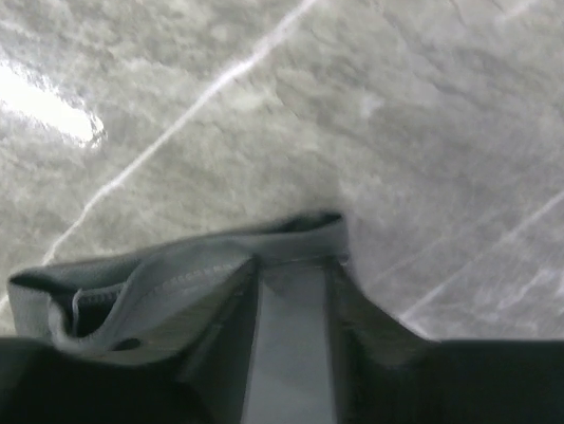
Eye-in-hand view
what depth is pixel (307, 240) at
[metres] 0.152 m.
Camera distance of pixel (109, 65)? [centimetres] 13.0 cm.
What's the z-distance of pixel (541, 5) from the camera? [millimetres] 123 mm.
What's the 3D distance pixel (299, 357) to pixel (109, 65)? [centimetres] 13.1 cm.
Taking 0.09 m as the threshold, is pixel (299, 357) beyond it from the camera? Yes.
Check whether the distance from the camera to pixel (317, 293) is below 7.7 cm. No.
